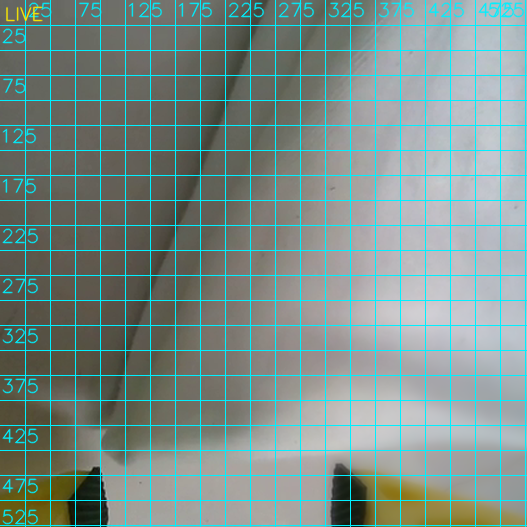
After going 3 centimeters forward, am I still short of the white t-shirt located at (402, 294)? Yes.
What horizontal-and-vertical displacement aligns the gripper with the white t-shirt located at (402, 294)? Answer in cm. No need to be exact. 5 right and 2 up
